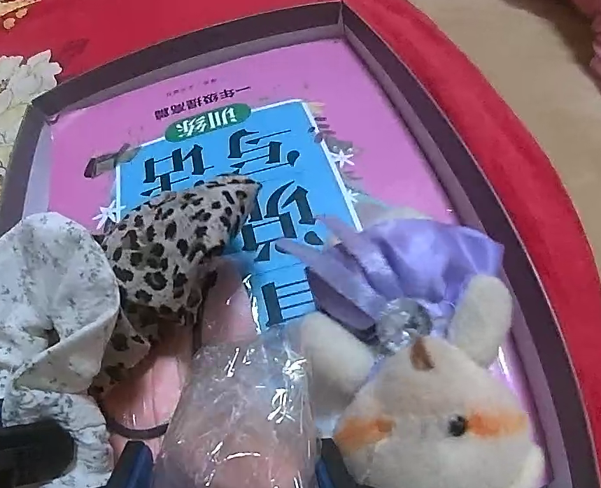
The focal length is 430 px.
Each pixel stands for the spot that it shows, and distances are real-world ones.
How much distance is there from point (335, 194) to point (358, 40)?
0.409 feet

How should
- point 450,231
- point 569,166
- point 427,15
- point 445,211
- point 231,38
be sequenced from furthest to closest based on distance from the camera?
point 427,15, point 231,38, point 569,166, point 445,211, point 450,231

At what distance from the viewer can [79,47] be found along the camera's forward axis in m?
0.337

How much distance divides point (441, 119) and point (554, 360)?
115 mm

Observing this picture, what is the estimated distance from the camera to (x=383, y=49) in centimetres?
22.9

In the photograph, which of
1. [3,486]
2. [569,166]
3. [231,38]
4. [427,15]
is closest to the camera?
[3,486]

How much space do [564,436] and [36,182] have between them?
300 mm

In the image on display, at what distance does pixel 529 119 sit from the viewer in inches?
9.46

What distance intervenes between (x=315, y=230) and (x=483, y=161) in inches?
3.78

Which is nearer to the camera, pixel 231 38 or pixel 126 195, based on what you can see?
pixel 126 195

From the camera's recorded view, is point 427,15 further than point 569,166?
Yes

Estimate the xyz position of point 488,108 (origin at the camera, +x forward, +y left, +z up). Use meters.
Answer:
(0.228, -0.111, 0.084)

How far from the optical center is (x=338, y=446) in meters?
0.102

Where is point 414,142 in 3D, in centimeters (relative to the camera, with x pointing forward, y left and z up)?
(21.9, -6.1, 5.5)

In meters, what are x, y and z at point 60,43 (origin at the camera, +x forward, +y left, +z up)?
(0.351, 0.224, 0.217)

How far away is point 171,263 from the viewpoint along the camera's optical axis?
0.126 metres

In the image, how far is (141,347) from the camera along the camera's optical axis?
12.8 centimetres

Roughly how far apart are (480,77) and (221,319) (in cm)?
21.9

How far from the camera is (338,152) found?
0.717 ft

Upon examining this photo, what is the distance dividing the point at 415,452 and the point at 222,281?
0.112 metres

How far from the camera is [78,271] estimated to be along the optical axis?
11.5cm

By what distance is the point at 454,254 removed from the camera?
0.403 ft

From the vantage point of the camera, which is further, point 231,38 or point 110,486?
point 231,38
